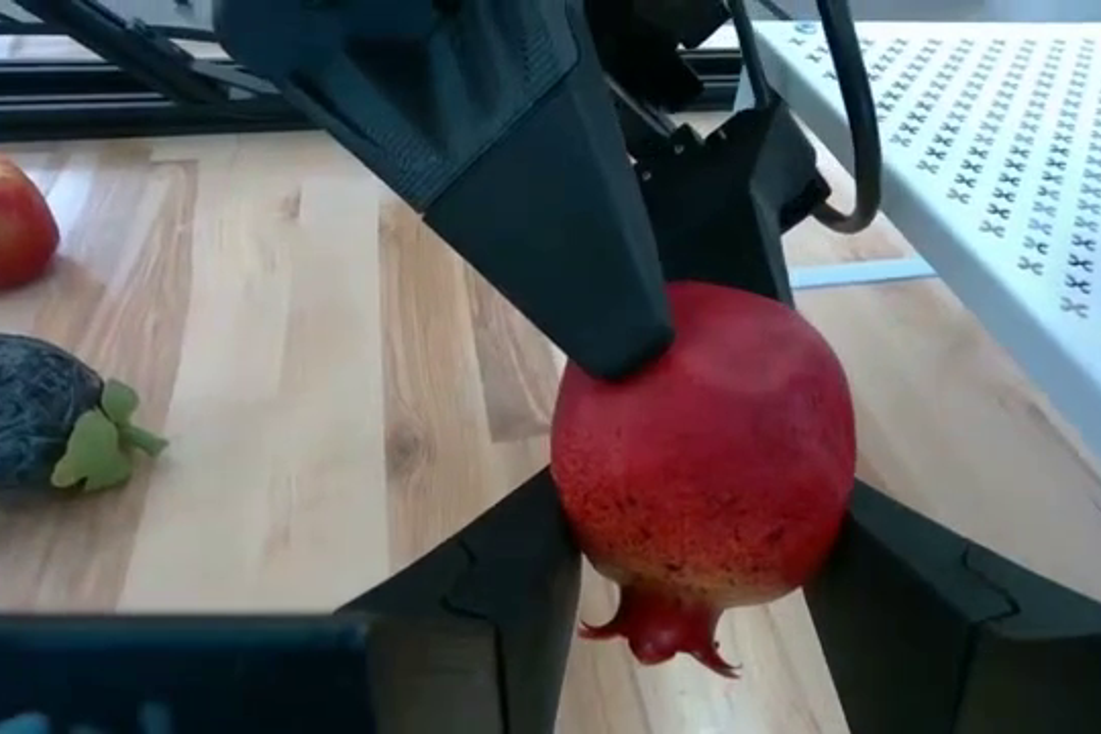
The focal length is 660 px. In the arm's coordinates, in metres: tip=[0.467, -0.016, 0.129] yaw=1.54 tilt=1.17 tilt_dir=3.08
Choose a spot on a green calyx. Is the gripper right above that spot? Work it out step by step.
Green calyx: at (92, 465)
Where the gripper would land: (691, 482)
Offset right in the picture ~ -0.189 m
Offset up in the picture ~ 0.075 m
Picture right, in the arm's axes = (cos(yaw), sin(yaw)) = (cos(1.54), sin(1.54)) = (0.031, 1.000)
Picture up, in the arm's axes = (-sin(yaw), cos(yaw)) = (-1.000, 0.031)
Move = offset right * picture right + offset up * picture up = -0.189 * (0.031, 1.000) + 0.075 * (-1.000, 0.031) = (-0.081, -0.187) m
New position = tip + move = (0.467, -0.016) + (-0.081, -0.187) = (0.386, -0.203) m
Distance to move = sqrt((-0.081)**2 + (-0.187)**2) = 0.204 m
Lined up (within 0.02 m)? 0.204 >= 0.02, so no
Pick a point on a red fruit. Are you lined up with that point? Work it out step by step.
Red fruit: at (704, 447)
Where the gripper would land: (691, 482)
Offset right in the picture ~ -0.003 m
Offset up in the picture ~ -0.015 m, after correcting for the viewing angle (in raw pixels, the point is above the landing spot)
Picture right, in the arm's axes = (cos(yaw), sin(yaw)) = (cos(1.54), sin(1.54)) = (0.031, 1.000)
Picture up, in the arm's axes = (-sin(yaw), cos(yaw)) = (-1.000, 0.031)
Move = offset right * picture right + offset up * picture up = -0.003 * (0.031, 1.000) + (-0.015) * (-1.000, 0.031) = (0.015, -0.003) m
New position = tip + move = (0.467, -0.016) + (0.015, -0.003) = (0.482, -0.019) m
Distance to move = sqrt(0.015**2 + (-0.003)**2) = 0.015 m
Lined up (within 0.02 m)? 0.015 < 0.02, so yes
